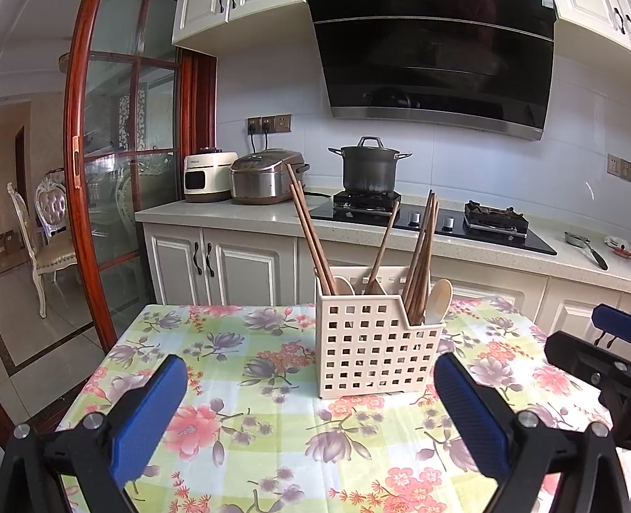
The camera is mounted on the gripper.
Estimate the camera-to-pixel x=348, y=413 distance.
32 cm
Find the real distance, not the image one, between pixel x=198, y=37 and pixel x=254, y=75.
39 cm
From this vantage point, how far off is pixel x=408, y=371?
34 cm
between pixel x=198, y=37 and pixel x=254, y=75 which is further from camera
pixel x=254, y=75
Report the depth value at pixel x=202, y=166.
121 cm
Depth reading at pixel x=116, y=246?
124 cm
